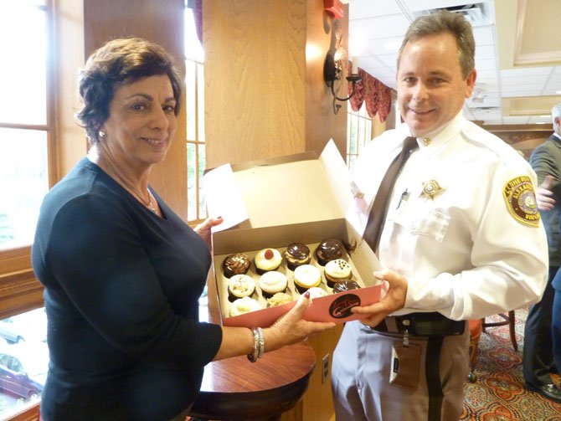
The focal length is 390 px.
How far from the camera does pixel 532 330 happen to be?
2.59m

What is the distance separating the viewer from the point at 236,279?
53.7 inches

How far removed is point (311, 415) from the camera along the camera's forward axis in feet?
6.33

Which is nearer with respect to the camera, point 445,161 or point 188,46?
point 445,161

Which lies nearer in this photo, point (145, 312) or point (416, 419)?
point (145, 312)

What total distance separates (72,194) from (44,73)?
1.22 m

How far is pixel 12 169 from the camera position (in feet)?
5.46

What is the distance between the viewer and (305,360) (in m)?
1.44

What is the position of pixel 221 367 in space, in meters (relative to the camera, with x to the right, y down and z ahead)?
(-0.21, 0.57, 1.40)

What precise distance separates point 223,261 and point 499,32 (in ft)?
13.2

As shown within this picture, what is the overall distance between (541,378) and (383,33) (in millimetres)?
3471

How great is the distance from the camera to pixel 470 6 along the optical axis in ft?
11.4

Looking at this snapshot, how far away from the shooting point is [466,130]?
1.12 m

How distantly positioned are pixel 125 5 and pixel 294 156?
1.10 m

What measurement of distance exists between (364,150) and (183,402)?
1.03 meters

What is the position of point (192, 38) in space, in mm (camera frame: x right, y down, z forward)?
(-699, -1357, 3053)

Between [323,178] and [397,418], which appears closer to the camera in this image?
[397,418]

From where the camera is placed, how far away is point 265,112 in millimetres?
1871

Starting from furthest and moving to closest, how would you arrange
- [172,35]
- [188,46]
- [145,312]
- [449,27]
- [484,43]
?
[484,43] > [188,46] > [172,35] > [449,27] > [145,312]

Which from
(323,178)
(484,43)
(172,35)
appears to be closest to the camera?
(323,178)

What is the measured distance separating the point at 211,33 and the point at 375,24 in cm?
257

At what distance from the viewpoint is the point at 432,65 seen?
1044 mm

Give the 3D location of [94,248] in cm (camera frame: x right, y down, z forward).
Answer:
(-39, 8, 81)
